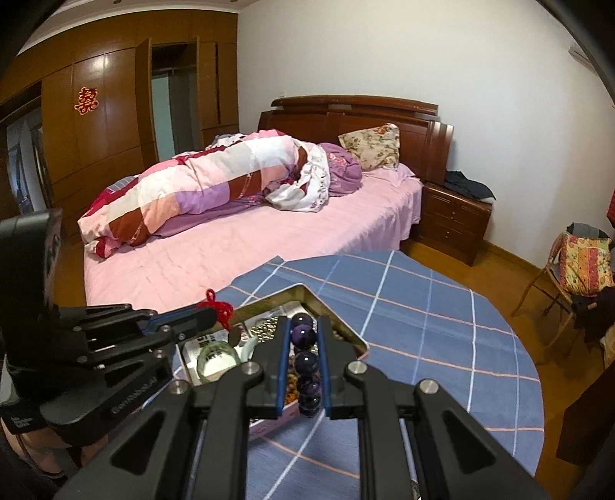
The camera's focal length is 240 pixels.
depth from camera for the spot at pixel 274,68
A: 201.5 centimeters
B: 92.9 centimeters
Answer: A
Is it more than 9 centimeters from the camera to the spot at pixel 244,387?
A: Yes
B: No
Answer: B
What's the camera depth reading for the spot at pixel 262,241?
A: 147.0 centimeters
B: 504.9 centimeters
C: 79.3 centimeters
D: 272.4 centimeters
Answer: C
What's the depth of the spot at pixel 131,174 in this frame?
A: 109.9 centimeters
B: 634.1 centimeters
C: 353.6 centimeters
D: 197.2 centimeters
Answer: D
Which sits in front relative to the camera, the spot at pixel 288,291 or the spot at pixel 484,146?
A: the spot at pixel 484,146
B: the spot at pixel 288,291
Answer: B
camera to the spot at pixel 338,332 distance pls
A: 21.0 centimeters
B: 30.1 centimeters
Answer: B
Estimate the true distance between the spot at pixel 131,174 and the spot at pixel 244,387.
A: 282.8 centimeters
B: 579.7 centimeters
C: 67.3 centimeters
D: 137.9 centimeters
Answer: A
